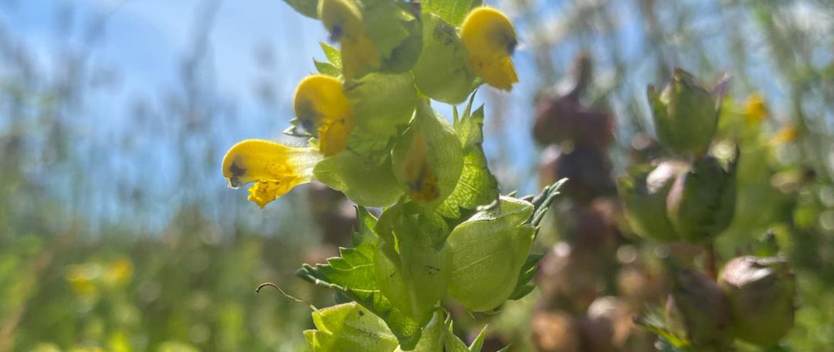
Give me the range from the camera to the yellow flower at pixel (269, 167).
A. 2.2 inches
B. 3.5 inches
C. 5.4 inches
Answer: C. 5.4 inches
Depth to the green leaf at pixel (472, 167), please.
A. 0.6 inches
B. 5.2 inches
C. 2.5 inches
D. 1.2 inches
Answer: B. 5.2 inches
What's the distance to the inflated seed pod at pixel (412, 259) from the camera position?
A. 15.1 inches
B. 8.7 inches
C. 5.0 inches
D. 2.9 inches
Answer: C. 5.0 inches
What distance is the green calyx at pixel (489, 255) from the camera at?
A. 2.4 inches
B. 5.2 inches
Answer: B. 5.2 inches
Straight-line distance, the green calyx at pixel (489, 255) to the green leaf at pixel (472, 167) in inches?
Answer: 0.4 inches
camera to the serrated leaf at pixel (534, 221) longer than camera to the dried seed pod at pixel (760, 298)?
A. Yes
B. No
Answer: B. No
